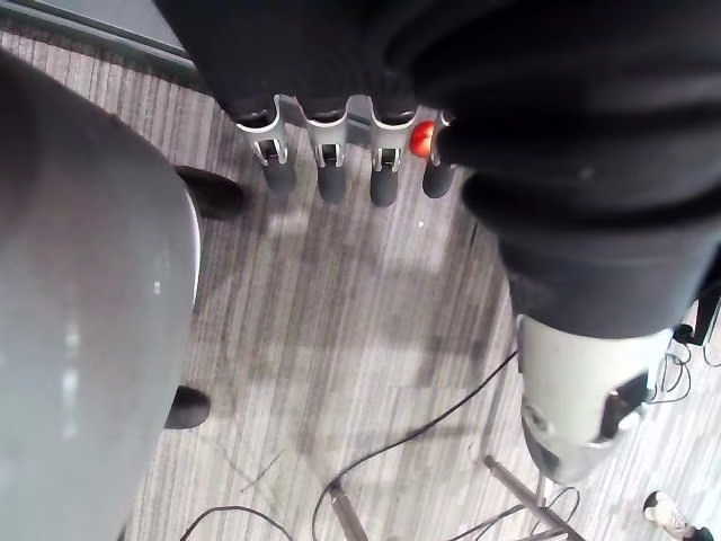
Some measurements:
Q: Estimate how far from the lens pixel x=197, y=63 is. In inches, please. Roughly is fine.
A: 3
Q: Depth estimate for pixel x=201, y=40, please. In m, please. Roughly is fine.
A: 0.08
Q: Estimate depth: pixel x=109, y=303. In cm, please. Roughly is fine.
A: 13
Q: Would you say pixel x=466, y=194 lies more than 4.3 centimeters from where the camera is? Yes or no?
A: yes
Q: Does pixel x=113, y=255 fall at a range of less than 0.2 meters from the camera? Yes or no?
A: yes
